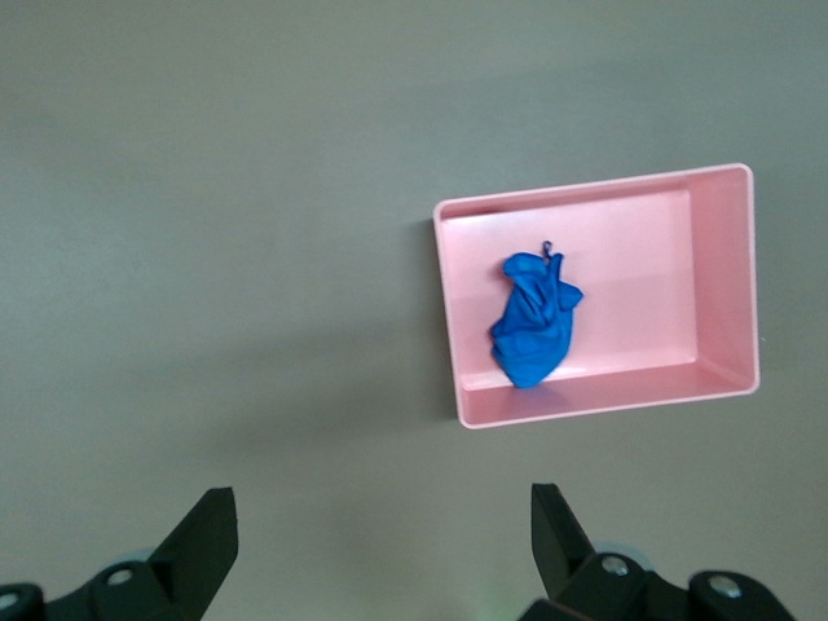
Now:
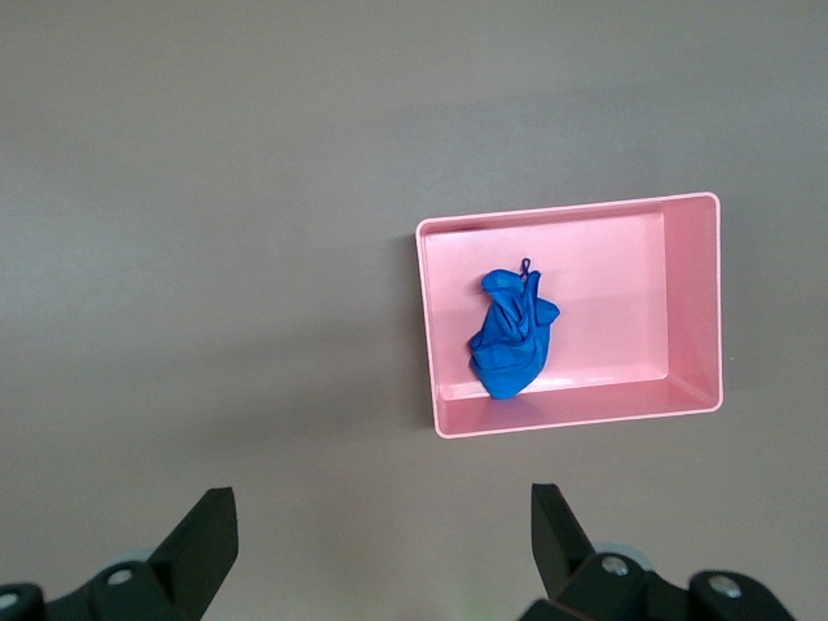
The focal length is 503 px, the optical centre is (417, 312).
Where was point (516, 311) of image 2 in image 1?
[540, 295]
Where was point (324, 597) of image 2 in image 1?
[347, 595]
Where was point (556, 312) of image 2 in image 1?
[580, 296]
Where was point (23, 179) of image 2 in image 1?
[27, 175]
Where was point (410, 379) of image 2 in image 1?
[430, 370]
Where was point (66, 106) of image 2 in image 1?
[68, 98]
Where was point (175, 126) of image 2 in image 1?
[180, 114]
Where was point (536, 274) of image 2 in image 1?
[558, 257]
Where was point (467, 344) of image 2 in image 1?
[488, 332]
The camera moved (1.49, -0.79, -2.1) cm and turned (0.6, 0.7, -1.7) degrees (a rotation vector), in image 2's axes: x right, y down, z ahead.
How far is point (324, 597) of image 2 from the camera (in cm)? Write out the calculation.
Match in image 1: (347, 595)
Lens distortion: small
With the camera's turn undone = (347, 595) rotated by (-0.6, -0.7, 1.7) degrees = (332, 600)
Parallax in x = 332 − 324 = 8 px, too small to triangulate
Depth ≈ 69.6 cm
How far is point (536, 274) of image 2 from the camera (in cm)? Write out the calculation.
Match in image 1: (558, 257)
Lens distortion: small
With the camera's turn undone = (558, 257) rotated by (-0.6, -0.7, 1.7) degrees = (553, 267)
Parallax in x = 553 − 536 = 17 px
Pixels from centre = 553 − 417 = 136 px
Depth = (focal length × move right − pixels from centre × move ahead) / parallax = (503 × 1.49 − 136 × (-2.1)) / 17 = (749.47 − (-285.6)) / 17 = 1035.07 / 17 = 60.9 cm
